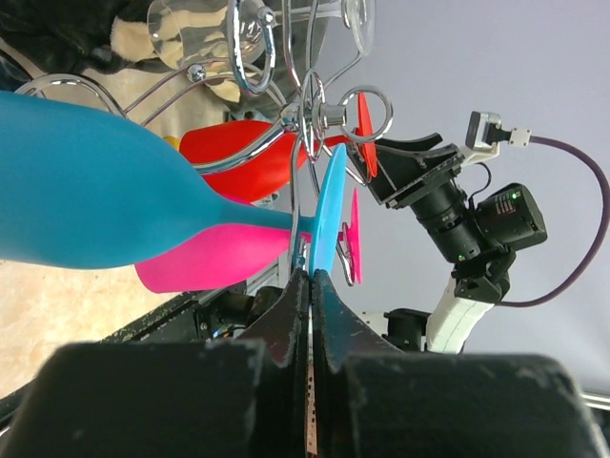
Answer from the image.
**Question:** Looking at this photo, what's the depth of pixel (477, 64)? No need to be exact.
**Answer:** I'd estimate 82 centimeters.

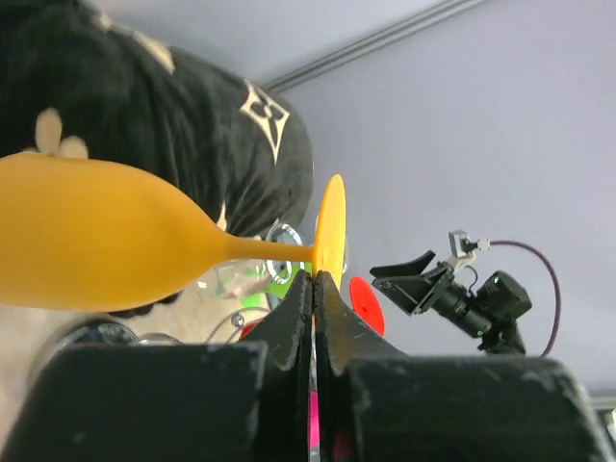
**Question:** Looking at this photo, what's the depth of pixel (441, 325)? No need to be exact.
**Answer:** I'd estimate 105 centimeters.

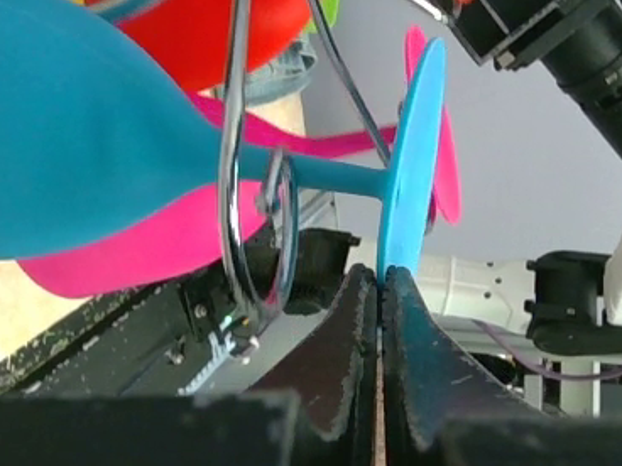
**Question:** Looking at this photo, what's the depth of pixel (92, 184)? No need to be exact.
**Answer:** I'd estimate 15 centimeters.

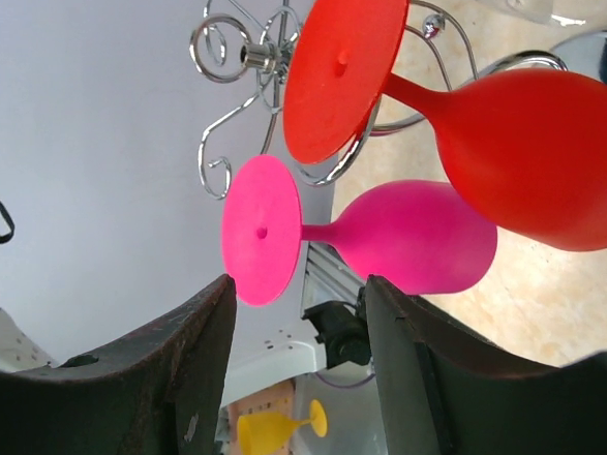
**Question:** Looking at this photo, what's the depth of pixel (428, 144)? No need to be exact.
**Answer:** I'd estimate 56 centimeters.

